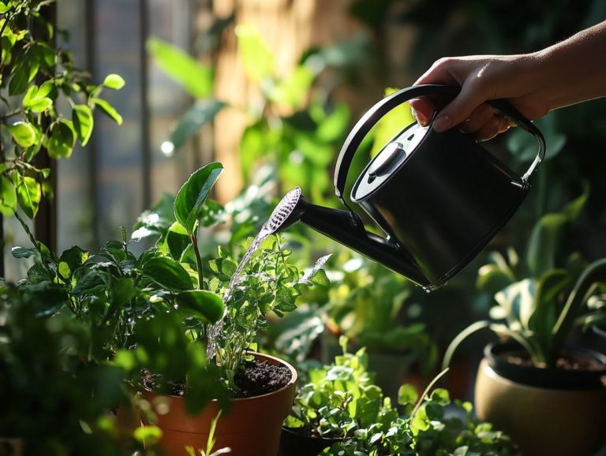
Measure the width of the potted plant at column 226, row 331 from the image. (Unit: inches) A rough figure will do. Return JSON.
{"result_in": 7}

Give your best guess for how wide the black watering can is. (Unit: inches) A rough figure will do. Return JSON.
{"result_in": 10}

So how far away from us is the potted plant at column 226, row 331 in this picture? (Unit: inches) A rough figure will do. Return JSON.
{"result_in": 36}

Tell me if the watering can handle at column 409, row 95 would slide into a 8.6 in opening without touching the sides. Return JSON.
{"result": true}

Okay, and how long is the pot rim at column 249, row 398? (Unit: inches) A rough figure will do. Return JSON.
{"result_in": 5}

